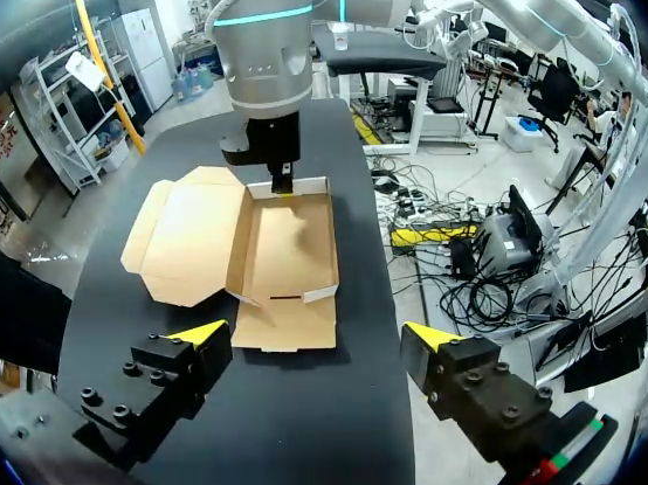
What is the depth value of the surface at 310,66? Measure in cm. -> 21.2
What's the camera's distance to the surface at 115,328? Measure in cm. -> 30.6
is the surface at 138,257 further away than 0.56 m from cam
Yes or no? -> no
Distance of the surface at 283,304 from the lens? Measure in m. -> 0.326
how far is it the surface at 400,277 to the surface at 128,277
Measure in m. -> 1.051
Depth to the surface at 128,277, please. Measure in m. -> 0.366
